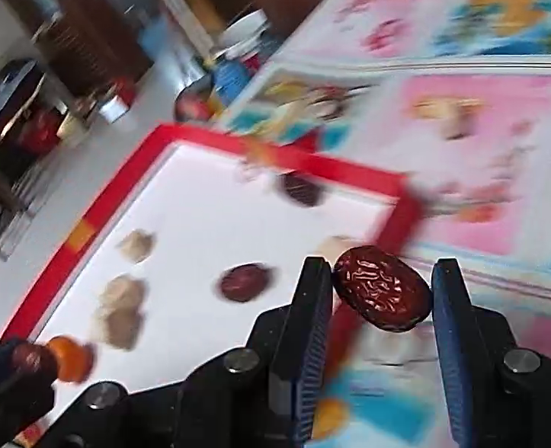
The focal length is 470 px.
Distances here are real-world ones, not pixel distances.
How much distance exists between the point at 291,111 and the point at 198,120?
6.732 ft

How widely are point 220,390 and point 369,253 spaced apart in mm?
62

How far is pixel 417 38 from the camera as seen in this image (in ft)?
1.121

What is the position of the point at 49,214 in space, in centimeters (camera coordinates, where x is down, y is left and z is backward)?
(-0.9, 152.2, -288.4)

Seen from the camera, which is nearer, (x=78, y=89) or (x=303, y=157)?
(x=303, y=157)

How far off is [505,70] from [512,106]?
0.037 metres

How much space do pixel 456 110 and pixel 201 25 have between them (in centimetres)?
206.8

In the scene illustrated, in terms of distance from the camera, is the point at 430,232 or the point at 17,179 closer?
the point at 430,232

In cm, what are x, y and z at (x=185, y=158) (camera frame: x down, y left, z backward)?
(-5.4, 7.8, -39.8)

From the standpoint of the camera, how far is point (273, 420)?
76 mm

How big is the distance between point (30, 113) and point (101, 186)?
1.764m

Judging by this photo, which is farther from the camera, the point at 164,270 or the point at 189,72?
the point at 189,72

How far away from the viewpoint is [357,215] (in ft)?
0.849

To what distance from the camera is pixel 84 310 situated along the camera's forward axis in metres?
0.351

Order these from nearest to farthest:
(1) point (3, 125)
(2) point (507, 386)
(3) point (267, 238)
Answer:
(2) point (507, 386), (3) point (267, 238), (1) point (3, 125)

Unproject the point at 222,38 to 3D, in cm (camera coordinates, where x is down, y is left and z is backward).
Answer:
(-82.2, 26.7, -200.8)

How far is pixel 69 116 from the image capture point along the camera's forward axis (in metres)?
3.652

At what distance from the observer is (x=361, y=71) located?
0.358m

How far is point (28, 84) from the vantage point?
320.7 cm

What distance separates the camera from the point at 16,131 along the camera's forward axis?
11.940 feet

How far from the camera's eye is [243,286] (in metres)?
0.257

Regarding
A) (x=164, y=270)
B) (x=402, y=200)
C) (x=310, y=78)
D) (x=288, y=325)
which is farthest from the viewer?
(x=310, y=78)

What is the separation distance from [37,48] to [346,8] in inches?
191.99
